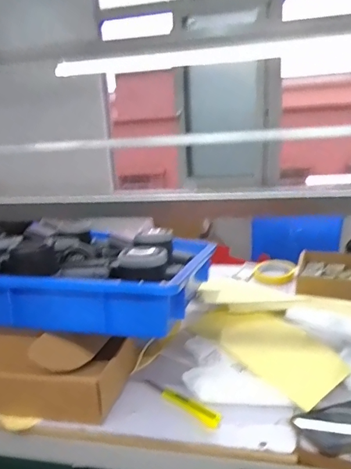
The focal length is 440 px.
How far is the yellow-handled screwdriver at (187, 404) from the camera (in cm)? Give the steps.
Opposite edges: (146, 379), (218, 427)
Real span across the view ~ 12.2 cm
Span in the image = sqrt((218 - 146)**2 + (427 - 379)**2) = 87 px
Distance = focal length * real span / span in the image = 440 * 12.2 / 87 = 61.7 cm
